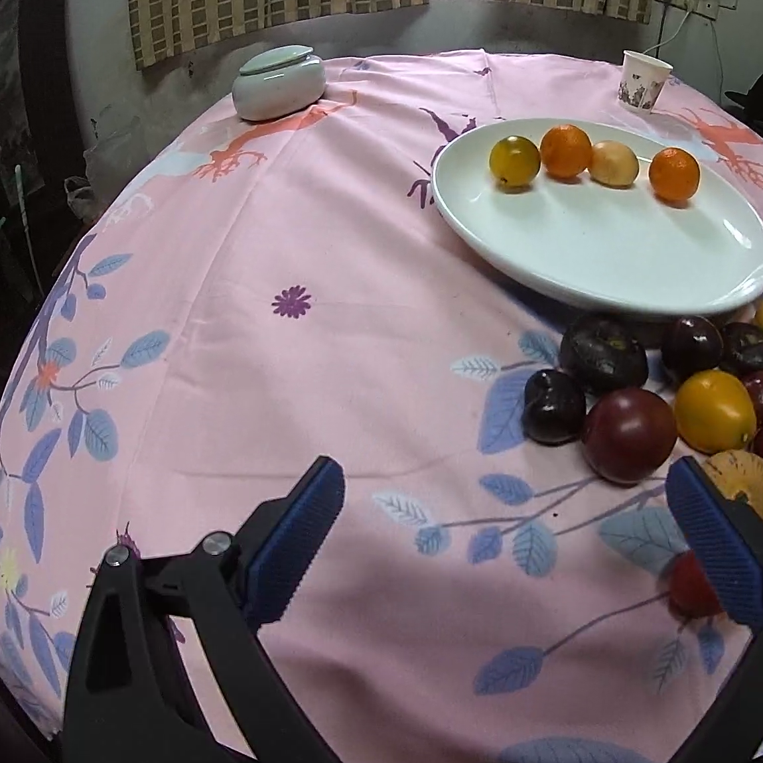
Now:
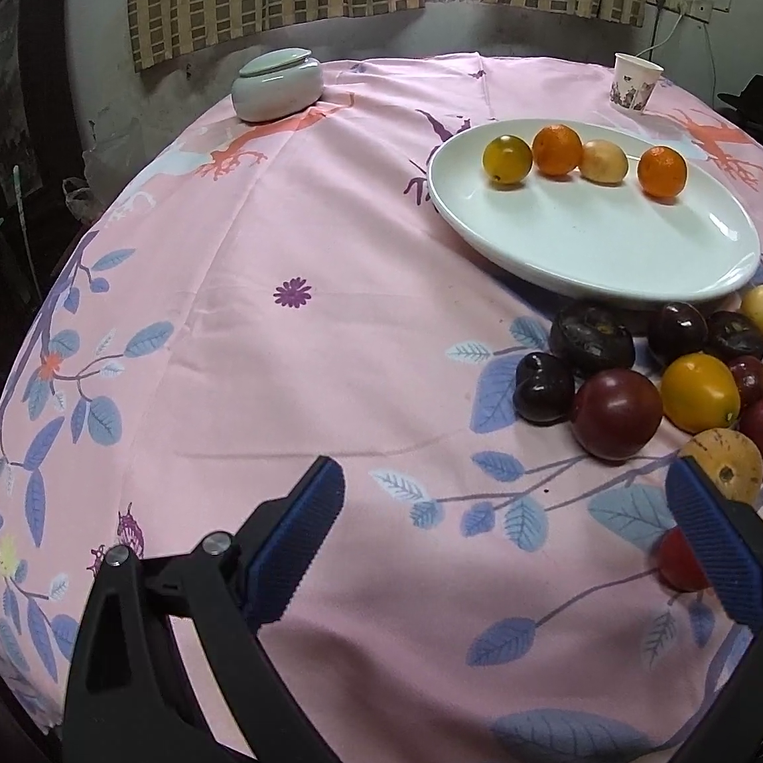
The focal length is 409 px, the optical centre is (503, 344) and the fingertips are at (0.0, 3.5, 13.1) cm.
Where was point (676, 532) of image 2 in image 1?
[688, 556]
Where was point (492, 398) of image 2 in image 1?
[500, 416]
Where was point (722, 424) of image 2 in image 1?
[737, 446]
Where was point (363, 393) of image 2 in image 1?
[364, 410]
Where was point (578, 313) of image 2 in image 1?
[589, 327]
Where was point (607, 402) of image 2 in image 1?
[620, 424]
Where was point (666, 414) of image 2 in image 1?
[680, 434]
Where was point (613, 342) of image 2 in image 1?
[626, 359]
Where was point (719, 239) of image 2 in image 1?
[733, 247]
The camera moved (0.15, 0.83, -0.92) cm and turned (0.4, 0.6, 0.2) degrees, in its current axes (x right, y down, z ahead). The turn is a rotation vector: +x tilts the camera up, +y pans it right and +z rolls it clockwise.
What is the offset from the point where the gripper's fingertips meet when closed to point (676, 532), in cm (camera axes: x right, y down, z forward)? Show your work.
Same point in image 1: (688, 556)
Lens distortion: too large to triangulate
Estimated depth: about 13.4 cm
Right of the camera: about 6.6 cm
Down from the camera: about 7.2 cm
Offset = (right, down, depth) - fingertips = (6.6, 7.2, 13.4) - (0.0, 3.5, 13.1) = (6.6, 3.7, 0.3) cm
Would the fingertips close on that exact spot? no
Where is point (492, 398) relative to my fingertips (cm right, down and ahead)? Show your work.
Same point in image 1: (500, 416)
Lens distortion: small
With the camera's turn undone = (500, 416) rotated by (-0.4, -0.6, -0.2) degrees = (496, 419)
Parallax in y = 419 - 398 = 21 px
Pixels from centre = 419 - 344 = 75 px
Depth = (focal length * move down - pixels from centre * move ahead) / parallax = (409 * 0.83 - 75 * (-0.92)) / 21 = (339.47 - (-69)) / 21 = 408.47 / 21 = 19.5 cm
Right of the camera = (x - centre x) * depth / focal length = (492 - 503) * 19.5 / 409 = -0.5 cm
Down from the camera = (y - centre y) * depth / focal length = (398 - 344) * 19.5 / 409 = 2.6 cm
Offset = (right, down, depth) - fingertips = (-0.5, 2.6, 19.5) - (0.0, 3.5, 13.1) = (-0.5, -0.9, 6.4) cm
Would the fingertips close on that exact spot? no
